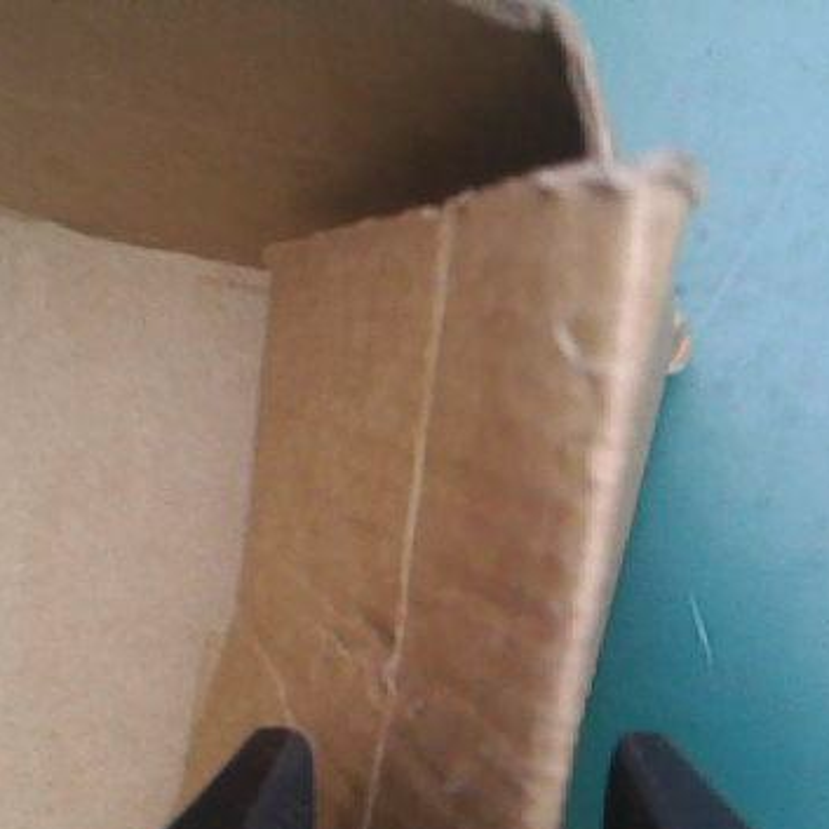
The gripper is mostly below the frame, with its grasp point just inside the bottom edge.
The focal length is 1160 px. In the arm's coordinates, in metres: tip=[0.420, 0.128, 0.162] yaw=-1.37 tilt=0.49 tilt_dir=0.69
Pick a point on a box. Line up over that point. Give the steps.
Box: at (177, 362)
Where the gripper would land: (558, 730)
Error right in the image ≈ -0.070 m
Error up in the image ≈ 0.063 m
Image right, in the arm's axes = (cos(yaw), sin(yaw)) = (cos(-1.37), sin(-1.37)) = (0.199, -0.980)
Image up, in the arm's axes = (-sin(yaw), cos(yaw)) = (0.980, 0.199)
Move = error right × image right + error up × image up = -0.070 × (0.199, -0.980) + 0.063 × (0.980, 0.199) = (0.048, 0.081) m
Goal = tip + move = (0.420, 0.128) + (0.048, 0.081) = (0.468, 0.209) m
Length of the move = √(0.048² + 0.081²) = 0.094 m
Lined up already (within 0.02 m)? 0.094 ≥ 0.02, so no
